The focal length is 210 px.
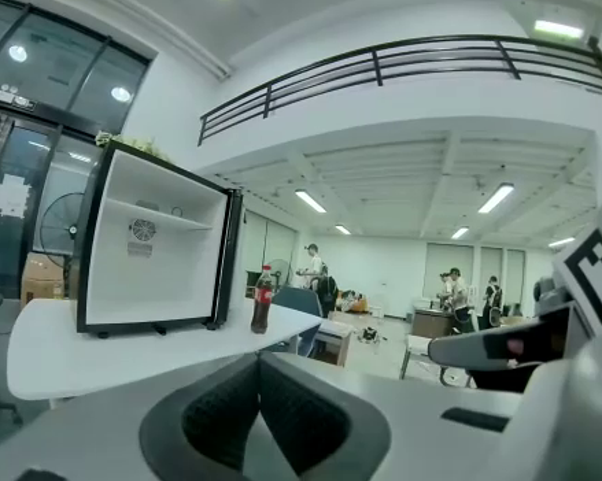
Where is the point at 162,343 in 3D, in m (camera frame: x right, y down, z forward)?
(-0.346, 0.264, 0.413)

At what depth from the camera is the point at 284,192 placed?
4341mm

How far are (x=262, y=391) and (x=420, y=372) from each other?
302.1 cm

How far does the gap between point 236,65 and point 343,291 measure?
19.665ft

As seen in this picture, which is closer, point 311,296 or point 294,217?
point 311,296

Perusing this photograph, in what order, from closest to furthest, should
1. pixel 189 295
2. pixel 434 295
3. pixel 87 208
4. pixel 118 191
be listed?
pixel 87 208 → pixel 118 191 → pixel 189 295 → pixel 434 295

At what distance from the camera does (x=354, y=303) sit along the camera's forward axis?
557.2 centimetres

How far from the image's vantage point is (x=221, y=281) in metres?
0.636

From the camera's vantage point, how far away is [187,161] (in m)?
3.113

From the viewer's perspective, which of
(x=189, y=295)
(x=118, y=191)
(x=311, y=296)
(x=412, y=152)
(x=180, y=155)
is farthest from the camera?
(x=180, y=155)

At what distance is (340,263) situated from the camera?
19.247 ft

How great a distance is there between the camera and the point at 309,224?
568.4 centimetres

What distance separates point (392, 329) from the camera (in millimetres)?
4600

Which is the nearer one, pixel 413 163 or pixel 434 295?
pixel 413 163

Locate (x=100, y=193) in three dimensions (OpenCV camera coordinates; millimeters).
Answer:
(-446, -119, 334)

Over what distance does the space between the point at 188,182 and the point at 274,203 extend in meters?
4.610

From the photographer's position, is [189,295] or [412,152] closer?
[189,295]

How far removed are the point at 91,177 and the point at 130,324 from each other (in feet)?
1.461

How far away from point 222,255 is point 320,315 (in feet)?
3.373

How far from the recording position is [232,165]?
293.4cm

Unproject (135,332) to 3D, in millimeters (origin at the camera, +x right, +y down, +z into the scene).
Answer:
(-445, 251, 417)

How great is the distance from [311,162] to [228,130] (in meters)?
1.394

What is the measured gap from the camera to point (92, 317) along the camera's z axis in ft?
0.993
